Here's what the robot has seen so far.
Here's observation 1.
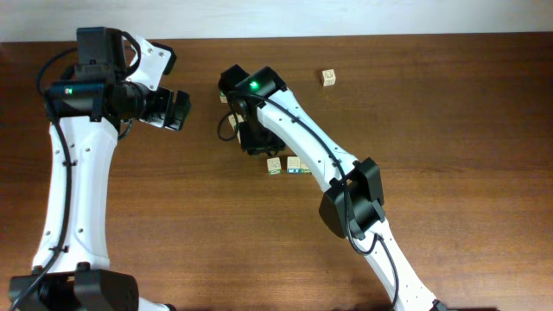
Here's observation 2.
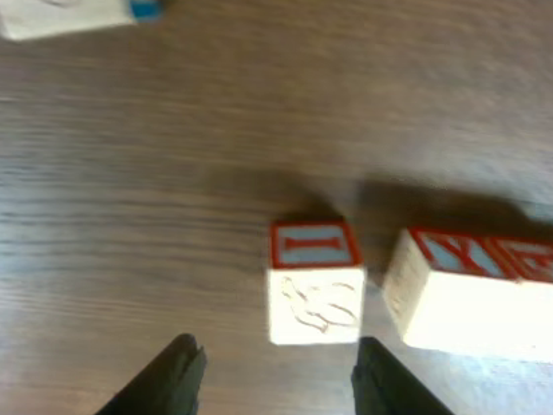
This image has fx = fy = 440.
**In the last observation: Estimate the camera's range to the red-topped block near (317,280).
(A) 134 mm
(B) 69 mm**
(A)

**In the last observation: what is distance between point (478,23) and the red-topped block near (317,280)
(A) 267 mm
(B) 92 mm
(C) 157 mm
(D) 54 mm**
(B)

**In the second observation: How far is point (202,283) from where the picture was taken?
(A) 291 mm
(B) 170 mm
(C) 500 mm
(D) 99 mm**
(B)

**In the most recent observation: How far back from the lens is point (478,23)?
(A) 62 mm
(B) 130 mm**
(B)

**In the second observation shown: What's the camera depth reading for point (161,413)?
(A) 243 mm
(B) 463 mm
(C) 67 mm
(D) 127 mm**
(C)

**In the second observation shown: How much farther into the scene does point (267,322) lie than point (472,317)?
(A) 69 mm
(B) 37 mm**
(B)

